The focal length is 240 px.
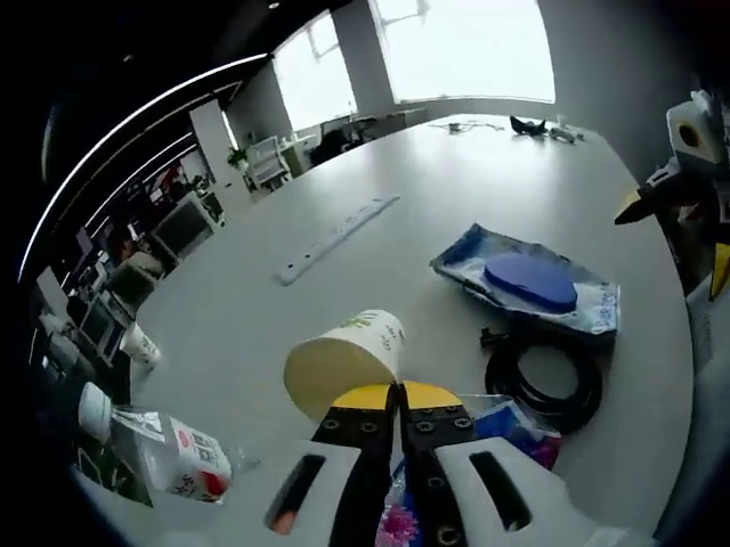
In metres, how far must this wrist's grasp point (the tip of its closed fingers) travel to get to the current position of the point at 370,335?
0.02

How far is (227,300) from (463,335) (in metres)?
0.38

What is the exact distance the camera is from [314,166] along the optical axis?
8.215ft

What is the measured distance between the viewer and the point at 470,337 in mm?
218

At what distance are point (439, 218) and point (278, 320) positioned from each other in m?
0.29

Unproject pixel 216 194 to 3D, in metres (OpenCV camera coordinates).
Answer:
(-1.963, -0.984, 2.086)

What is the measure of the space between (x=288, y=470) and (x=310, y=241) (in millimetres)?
415

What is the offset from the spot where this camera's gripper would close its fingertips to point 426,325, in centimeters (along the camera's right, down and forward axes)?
(4.0, -0.5, 11.7)

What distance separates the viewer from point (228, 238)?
1.894ft

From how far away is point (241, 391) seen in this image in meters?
0.22

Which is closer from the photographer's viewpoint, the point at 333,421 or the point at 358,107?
the point at 333,421

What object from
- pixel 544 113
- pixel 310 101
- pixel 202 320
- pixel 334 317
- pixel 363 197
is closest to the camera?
pixel 334 317

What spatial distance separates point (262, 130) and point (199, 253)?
4.82m

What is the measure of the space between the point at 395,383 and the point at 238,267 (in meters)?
0.46

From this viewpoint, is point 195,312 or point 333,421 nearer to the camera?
point 333,421

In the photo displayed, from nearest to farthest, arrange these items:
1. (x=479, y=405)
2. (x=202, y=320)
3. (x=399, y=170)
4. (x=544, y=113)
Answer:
(x=479, y=405), (x=202, y=320), (x=399, y=170), (x=544, y=113)

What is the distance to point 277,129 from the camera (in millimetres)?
3513

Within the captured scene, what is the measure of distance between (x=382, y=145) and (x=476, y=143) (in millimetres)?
408

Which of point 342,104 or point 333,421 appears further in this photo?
point 342,104

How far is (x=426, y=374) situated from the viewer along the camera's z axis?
7.95 inches

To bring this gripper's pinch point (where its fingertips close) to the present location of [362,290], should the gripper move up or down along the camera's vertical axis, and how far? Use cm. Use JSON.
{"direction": "up", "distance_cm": 3.9}

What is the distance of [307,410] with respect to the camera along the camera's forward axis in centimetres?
12.2

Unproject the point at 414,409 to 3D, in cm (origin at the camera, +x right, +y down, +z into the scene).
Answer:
(1.0, 4.9, 8.3)

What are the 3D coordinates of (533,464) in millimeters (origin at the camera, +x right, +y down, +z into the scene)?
(41, 53, 44)

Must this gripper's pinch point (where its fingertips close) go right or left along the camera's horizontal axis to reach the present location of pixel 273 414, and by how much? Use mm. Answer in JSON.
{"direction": "left", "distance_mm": 115}

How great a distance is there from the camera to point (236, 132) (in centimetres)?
414.7

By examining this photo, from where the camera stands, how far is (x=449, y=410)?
8.0 centimetres
